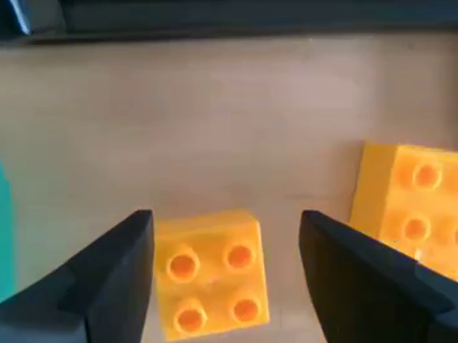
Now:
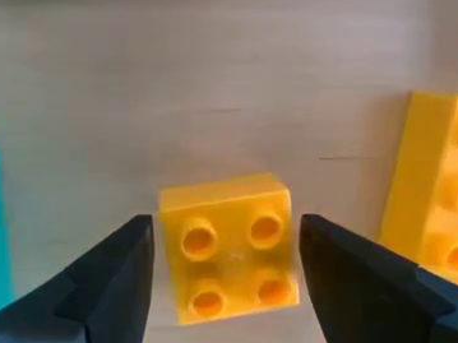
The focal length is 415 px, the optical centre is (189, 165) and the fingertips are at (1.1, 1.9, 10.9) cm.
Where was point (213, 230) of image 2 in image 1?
[195, 257]
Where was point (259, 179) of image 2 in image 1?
[235, 213]
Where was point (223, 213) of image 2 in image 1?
[204, 242]
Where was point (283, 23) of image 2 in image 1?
[255, 85]
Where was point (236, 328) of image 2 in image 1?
out of view
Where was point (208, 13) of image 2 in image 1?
[193, 76]
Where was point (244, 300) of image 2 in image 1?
[221, 317]
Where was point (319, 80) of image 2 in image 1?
[285, 131]
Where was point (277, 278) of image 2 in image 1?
[250, 298]
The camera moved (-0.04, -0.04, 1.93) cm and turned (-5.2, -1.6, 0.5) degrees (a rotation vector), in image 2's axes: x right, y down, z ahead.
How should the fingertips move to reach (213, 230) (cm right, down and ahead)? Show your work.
Same point in image 1: (195, 257)
Lens distortion: small
With the camera's turn undone = (195, 257) rotated by (5.2, 1.6, -0.5) degrees = (207, 218)
Shift in y = 218 - 230 = -12 px
Pixels from centre = 218 - 165 = 53 px
Depth = (focal length · move down - pixels from centre · move ahead) / shift = (415 · (-0.04) - 53 · 1.93) / (-12) = (-16.6 - 102.29) / (-12) = -118.89 / (-12) = 9.9 cm
Right of the camera = (x - centre x) · depth / focal length = (213 - 189) · 9.9 / 415 = 0.6 cm
Down from the camera = (y - centre y) · depth / focal length = (230 - 165) · 9.9 / 415 = 1.6 cm
From the fingertips = (right, down, depth) - fingertips = (0.6, 1.6, 9.9) - (1.1, 1.9, 10.9) = (-0.5, -0.3, -1.0) cm
Between the fingers? yes
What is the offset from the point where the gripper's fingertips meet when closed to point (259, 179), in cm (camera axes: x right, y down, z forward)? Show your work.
Same point in image 1: (235, 213)
Lens distortion: small
With the camera's turn undone = (235, 213) rotated by (5.2, 1.6, -0.5) degrees = (247, 175)
Shift in x = 247 - 259 = -12 px
Pixels from centre = 247 - 189 = 58 px
Depth = (focal length · move right - pixels from centre · move ahead) / shift = (415 · (-0.04) - 58 · 1.93) / (-12) = (-16.6 - 111.94) / (-12) = -128.54 / (-12) = 10.7 cm
Right of the camera = (x - centre x) · depth / focal length = (259 - 189) · 10.7 / 415 = 1.8 cm
Down from the camera = (y - centre y) · depth / focal length = (179 - 165) · 10.7 / 415 = 0.4 cm
From the fingertips = (right, down, depth) - fingertips = (1.8, 0.4, 10.7) - (1.1, 1.9, 10.9) = (0.7, -1.5, -0.2) cm
Between the fingers? maybe
